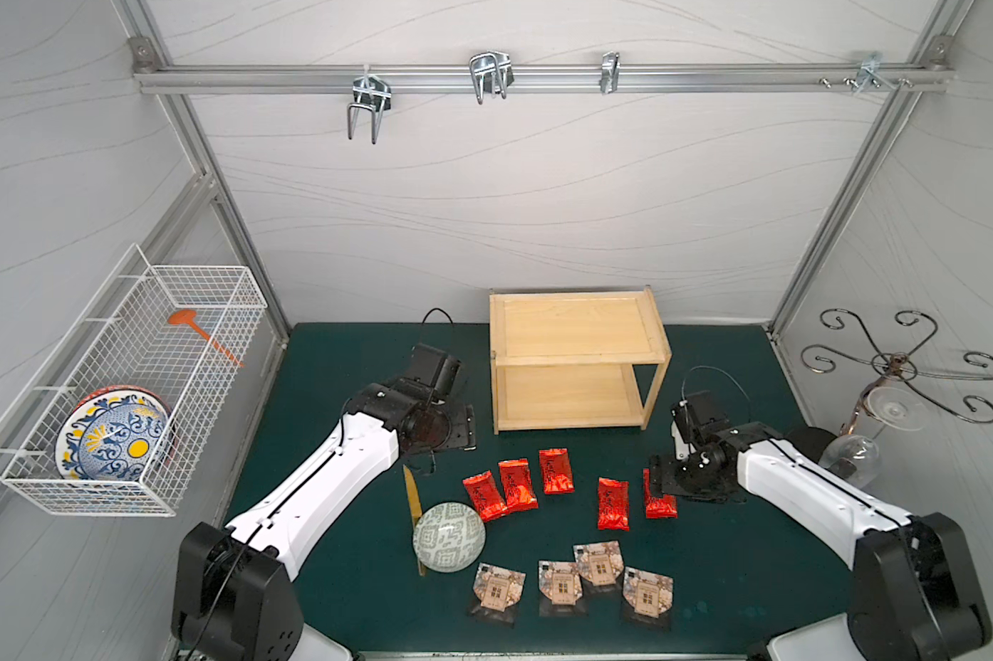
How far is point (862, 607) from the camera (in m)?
0.468
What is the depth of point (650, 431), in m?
1.044
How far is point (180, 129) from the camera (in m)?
0.872
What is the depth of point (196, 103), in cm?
87.4
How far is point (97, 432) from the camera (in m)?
0.622
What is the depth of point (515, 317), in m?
0.965
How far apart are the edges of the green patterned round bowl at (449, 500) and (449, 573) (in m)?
0.118
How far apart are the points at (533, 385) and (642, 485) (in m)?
0.304
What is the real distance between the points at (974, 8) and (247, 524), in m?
1.152
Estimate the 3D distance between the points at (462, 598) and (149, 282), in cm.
68.0
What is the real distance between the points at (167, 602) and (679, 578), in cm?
83.0
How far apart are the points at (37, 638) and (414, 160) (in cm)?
85.9
